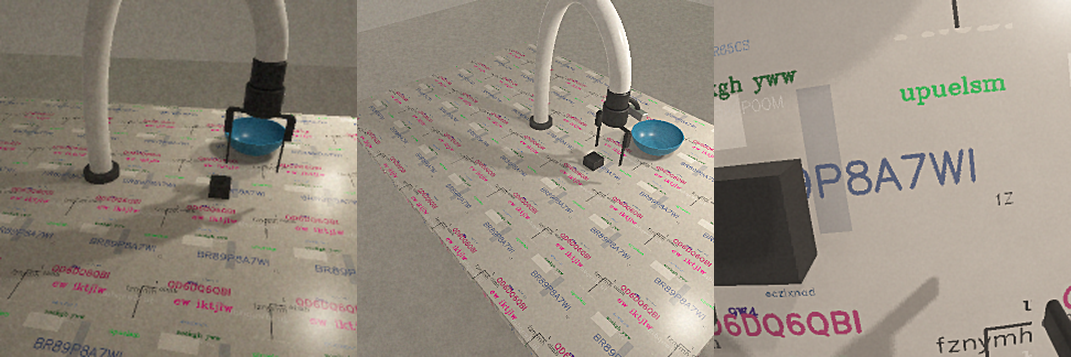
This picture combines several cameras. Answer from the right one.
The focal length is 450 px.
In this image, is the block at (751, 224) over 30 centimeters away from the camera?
No

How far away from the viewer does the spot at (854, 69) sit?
19.8 centimeters

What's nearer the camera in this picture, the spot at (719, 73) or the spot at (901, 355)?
The spot at (719, 73)

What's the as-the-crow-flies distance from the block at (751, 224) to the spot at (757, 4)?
10.0 centimeters

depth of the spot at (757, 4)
19.3 centimeters

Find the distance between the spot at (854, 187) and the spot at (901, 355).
9.7 centimeters

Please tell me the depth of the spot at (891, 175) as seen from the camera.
20.9 centimeters

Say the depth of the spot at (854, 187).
21.1 centimeters

